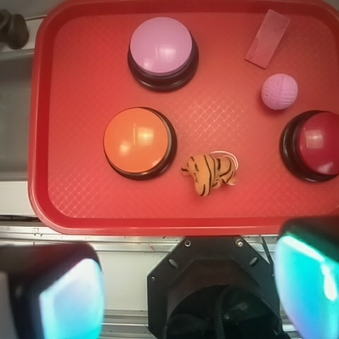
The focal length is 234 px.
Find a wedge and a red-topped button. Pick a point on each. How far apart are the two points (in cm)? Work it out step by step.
Wedge: pixel (268, 39), depth ~ 28.1 cm
Red-topped button: pixel (324, 142), depth ~ 25.5 cm
Offset across the image ~ 14.2 cm
Depth offset = 28.1 - 25.5 = 2.6 cm
Total distance = sqrt(offset across the image**2 + depth offset**2) = sqrt(14.2**2 + 2.6**2) = 14.4 cm
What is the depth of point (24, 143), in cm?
29.5
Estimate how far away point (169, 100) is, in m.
0.291
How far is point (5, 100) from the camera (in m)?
0.297
